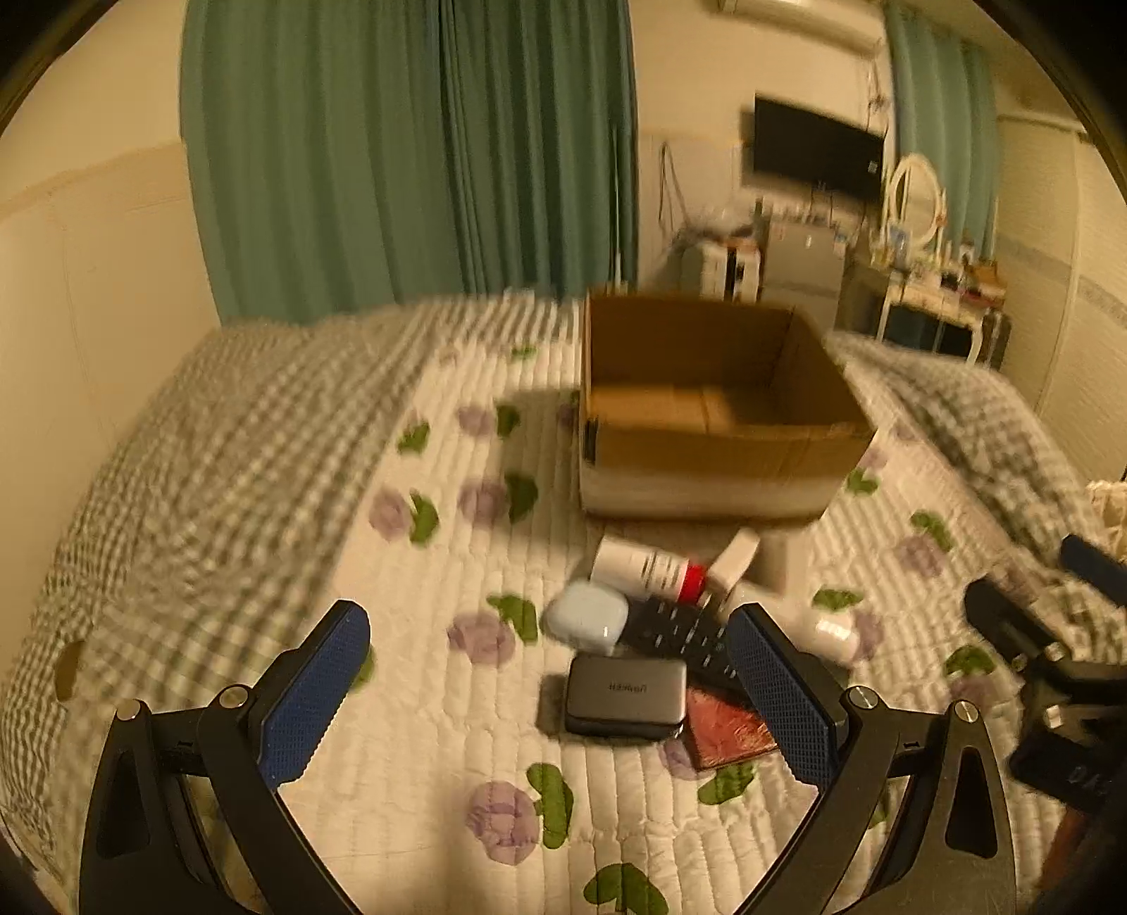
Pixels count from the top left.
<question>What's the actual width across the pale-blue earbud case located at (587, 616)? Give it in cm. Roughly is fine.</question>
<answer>5 cm or so.</answer>
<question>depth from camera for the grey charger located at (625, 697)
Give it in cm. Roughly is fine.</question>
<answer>Approximately 21 cm.</answer>
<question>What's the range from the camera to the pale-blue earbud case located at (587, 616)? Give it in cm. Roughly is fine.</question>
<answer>27 cm from the camera.</answer>
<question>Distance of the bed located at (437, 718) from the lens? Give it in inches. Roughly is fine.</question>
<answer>I'd say 8 in.</answer>
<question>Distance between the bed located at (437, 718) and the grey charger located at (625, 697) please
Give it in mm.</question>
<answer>I get 103 mm.</answer>
